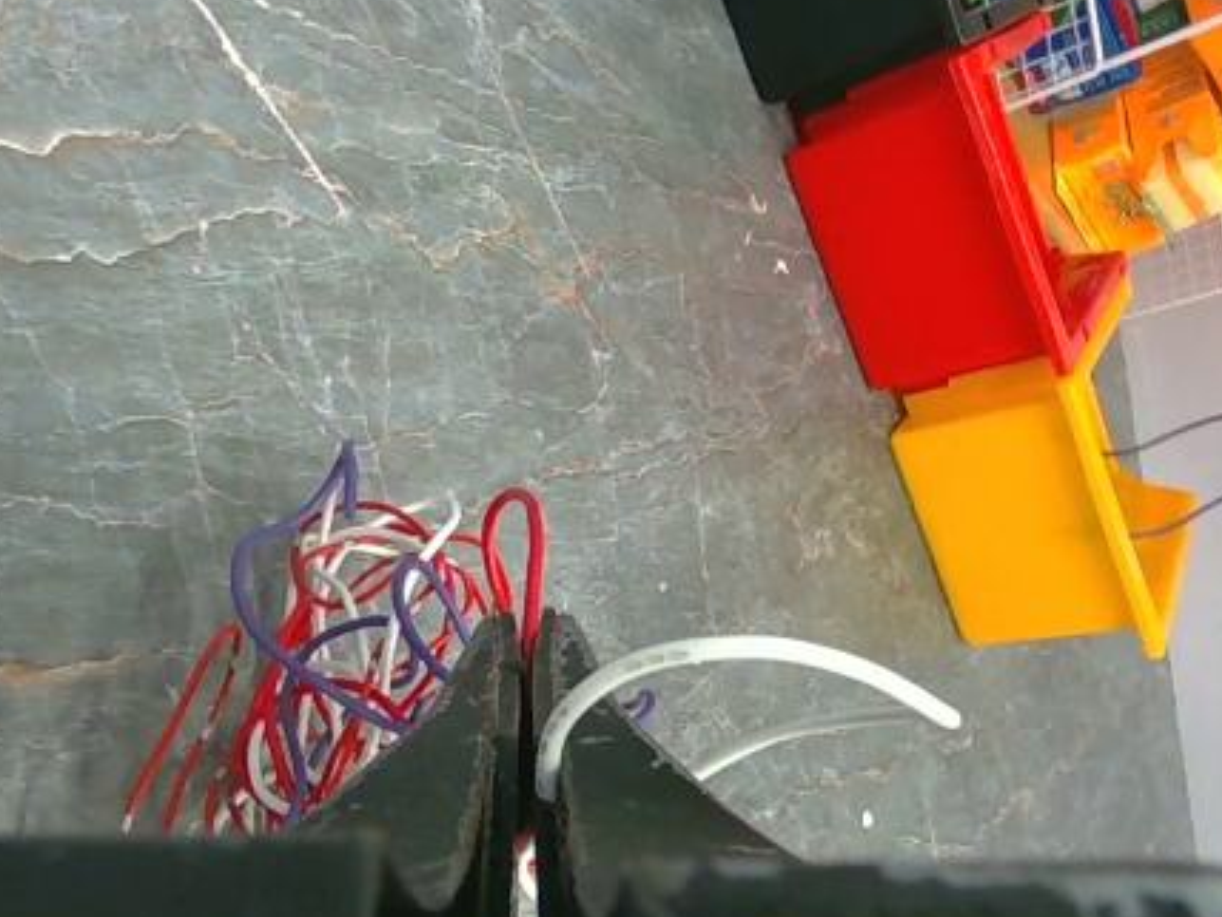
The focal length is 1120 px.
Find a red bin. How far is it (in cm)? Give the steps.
Location: (941, 266)
Opposite edges: (908, 67), (1007, 364)
Apparent size = √((1007 − 908)² + (364 − 67)²) = 313 px
True size ≈ 11.4 cm
Depth = focal length × true size ÷ apparent size = 1120 × 11.4 ÷ 313 = 40.8 cm
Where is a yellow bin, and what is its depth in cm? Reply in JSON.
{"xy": [1024, 508], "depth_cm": 43.5}
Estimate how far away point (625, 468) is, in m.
0.321
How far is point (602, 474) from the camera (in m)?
0.313
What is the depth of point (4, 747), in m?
0.181
